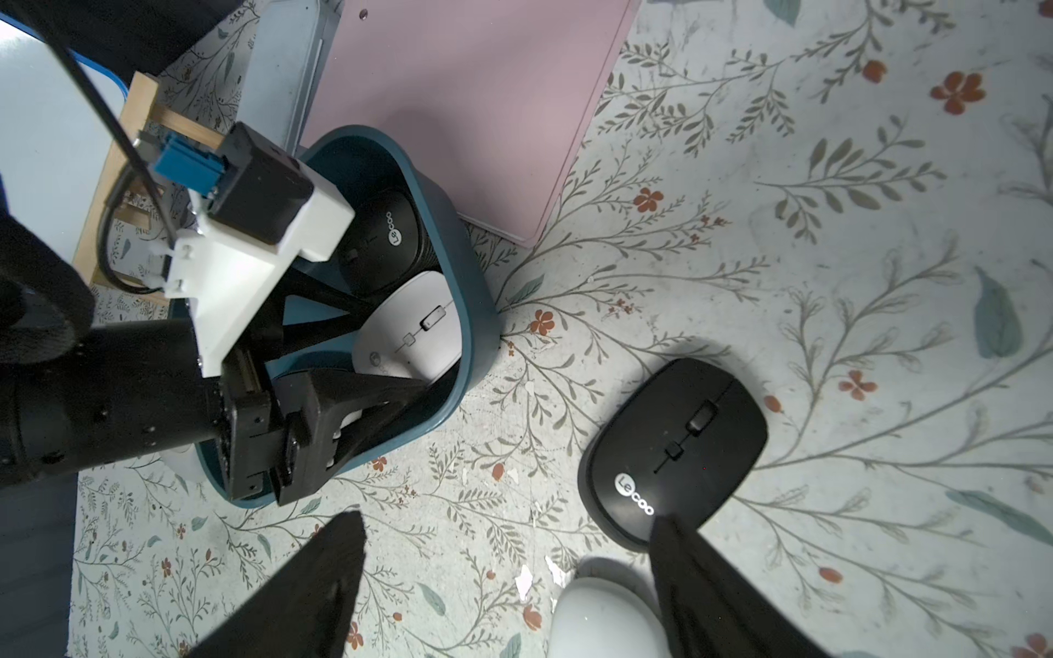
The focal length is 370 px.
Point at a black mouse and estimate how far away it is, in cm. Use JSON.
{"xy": [671, 458], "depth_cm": 17.1}
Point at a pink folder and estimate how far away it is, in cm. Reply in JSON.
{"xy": [477, 78], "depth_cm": 26.0}
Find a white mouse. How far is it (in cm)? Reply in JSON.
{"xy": [407, 344], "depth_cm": 22.0}
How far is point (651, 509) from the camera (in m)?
0.17
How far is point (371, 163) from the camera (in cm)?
22.8
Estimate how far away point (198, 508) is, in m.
0.38
